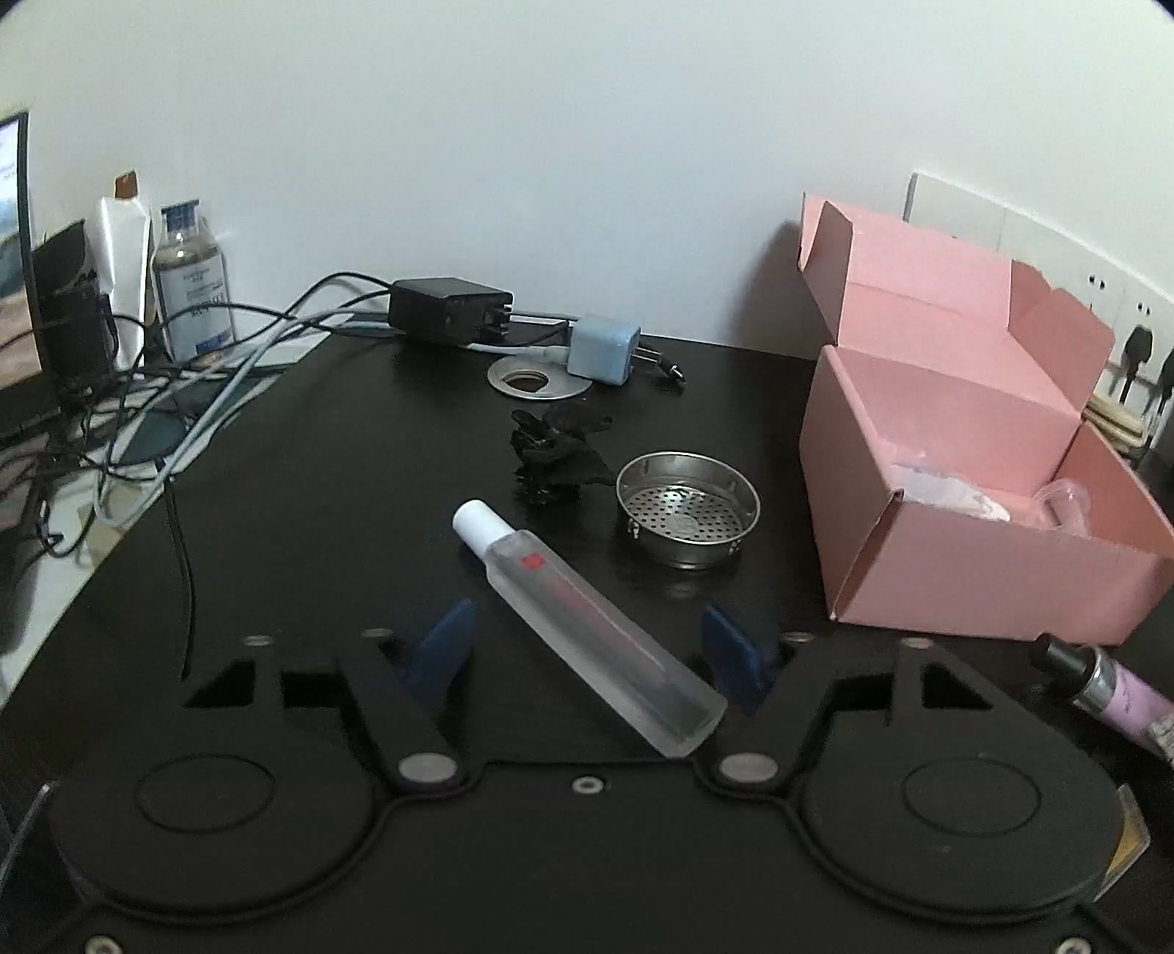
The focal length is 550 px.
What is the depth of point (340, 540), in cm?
19.4
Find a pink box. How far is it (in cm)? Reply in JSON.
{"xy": [955, 359], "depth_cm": 24.6}
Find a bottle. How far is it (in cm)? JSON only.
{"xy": [637, 677], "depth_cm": 14.2}
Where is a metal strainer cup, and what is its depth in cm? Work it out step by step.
Location: (690, 508)
Endpoints: (616, 491), (752, 528)
Size in pixels = sqrt((752 - 616)**2 + (528 - 491)**2) = 141 px
Physical size ~ 5.6 cm
Depth = focal length * physical size / size in pixels = 550 * 5.6 / 141 = 21.8 cm
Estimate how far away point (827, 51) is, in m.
0.26
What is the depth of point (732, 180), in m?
0.33
